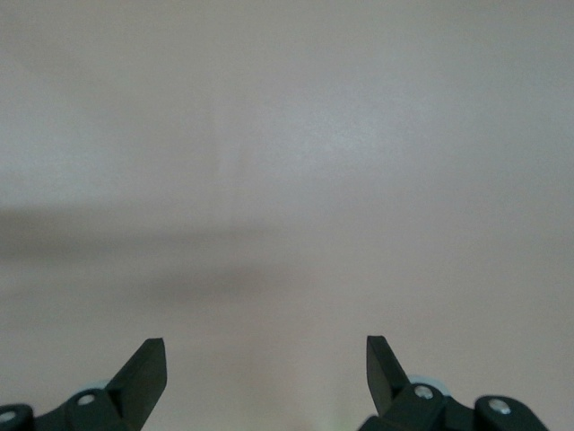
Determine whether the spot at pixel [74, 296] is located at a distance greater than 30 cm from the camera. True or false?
True
